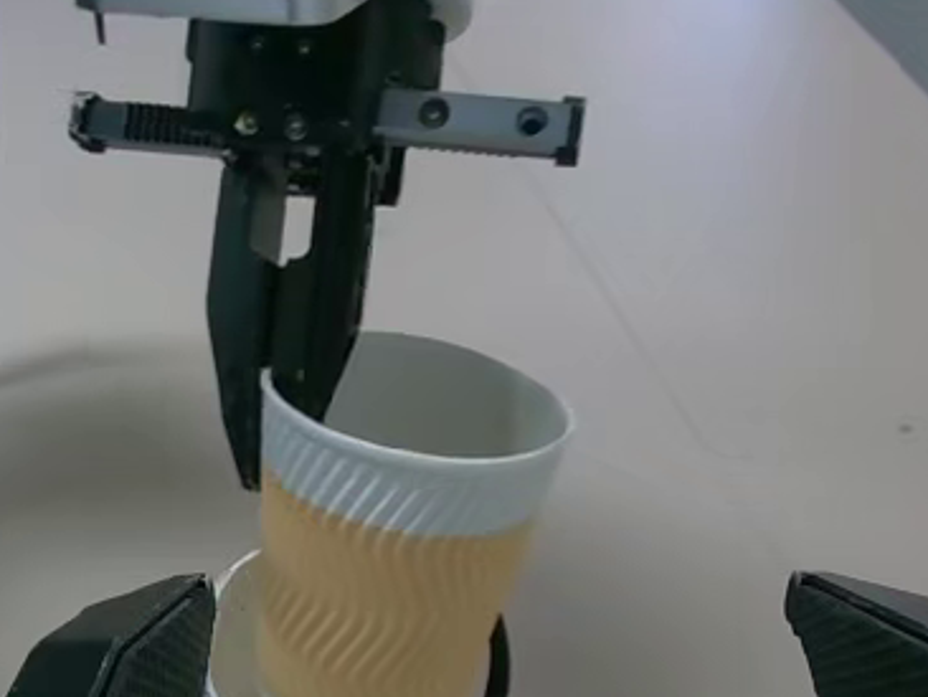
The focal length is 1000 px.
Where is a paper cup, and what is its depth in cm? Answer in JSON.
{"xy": [399, 500], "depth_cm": 20.0}
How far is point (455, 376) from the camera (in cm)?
25.6
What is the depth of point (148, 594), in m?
0.095
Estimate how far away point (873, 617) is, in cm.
8.9
